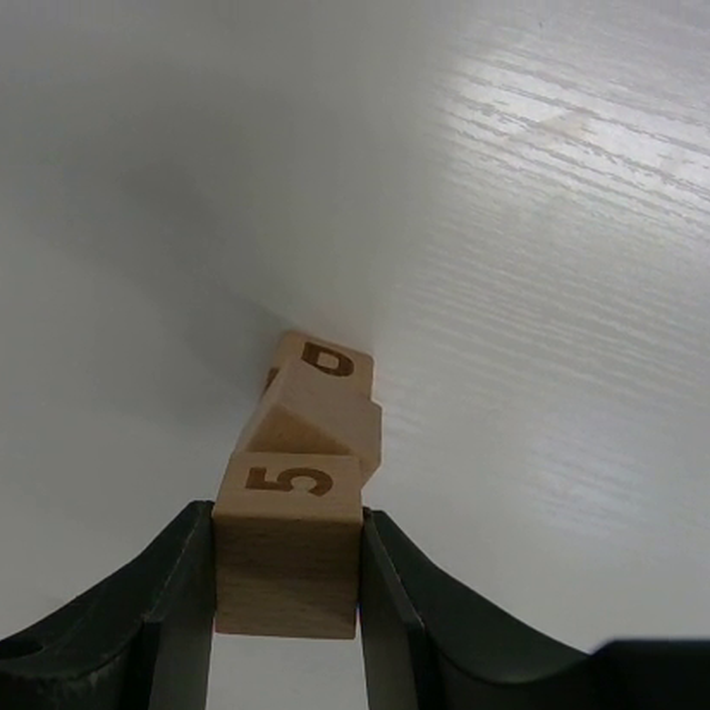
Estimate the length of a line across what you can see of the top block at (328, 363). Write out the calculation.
Real span ≈ 3.1 cm
Endpoints: (273, 358), (374, 368)
Apparent span = √((374 − 273)² + (368 − 358)²) = 101 px
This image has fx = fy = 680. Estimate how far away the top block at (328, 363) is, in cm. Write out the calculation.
Distance = focal length × real span / apparent span = 680 × 3.1 / 101 = 20.9 cm
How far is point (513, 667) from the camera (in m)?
0.062
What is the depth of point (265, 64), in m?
0.177
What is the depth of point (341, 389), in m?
0.182
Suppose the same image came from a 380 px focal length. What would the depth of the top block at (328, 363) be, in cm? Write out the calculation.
Distance = focal length × real span / apparent span = 380 × 3.1 / 101 = 11.7 cm
